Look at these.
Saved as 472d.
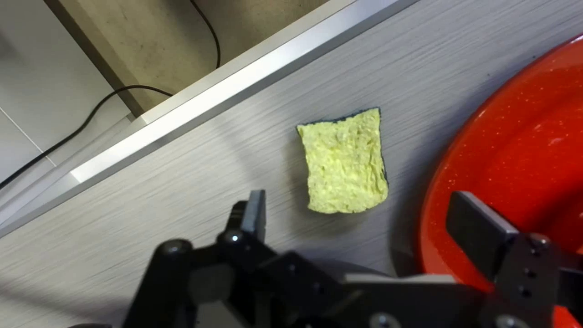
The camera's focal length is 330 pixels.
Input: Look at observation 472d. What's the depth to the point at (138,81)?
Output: 111.4cm
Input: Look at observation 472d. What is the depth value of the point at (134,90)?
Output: 112.0cm
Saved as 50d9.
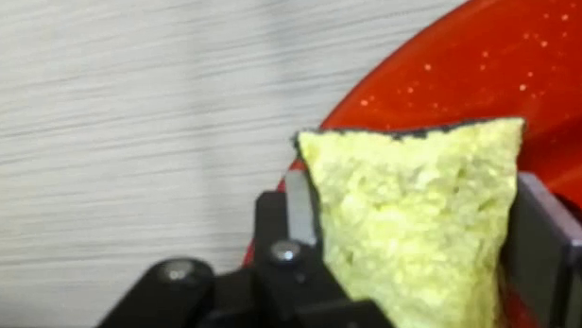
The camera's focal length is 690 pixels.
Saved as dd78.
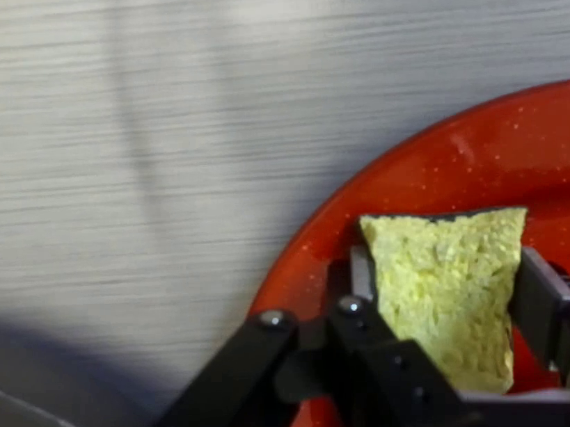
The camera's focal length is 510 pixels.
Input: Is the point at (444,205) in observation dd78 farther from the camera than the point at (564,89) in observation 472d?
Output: No
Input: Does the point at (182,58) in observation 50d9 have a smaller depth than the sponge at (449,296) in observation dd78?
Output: No
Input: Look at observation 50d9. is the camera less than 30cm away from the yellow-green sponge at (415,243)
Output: Yes
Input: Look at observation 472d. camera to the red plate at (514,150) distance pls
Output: 21.5cm
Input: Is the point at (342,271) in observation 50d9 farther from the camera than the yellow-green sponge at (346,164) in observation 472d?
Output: No
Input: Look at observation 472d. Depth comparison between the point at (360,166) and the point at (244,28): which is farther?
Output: The point at (244,28)
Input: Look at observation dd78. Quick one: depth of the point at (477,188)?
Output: 15.4cm
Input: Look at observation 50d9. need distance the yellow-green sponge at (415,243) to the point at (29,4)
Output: 15.6cm
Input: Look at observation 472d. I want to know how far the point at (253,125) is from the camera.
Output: 22.0cm
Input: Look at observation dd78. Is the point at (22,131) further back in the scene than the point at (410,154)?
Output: Yes
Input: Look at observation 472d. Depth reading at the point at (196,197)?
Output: 24.5cm
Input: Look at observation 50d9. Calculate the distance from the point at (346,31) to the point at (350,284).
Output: 7.5cm
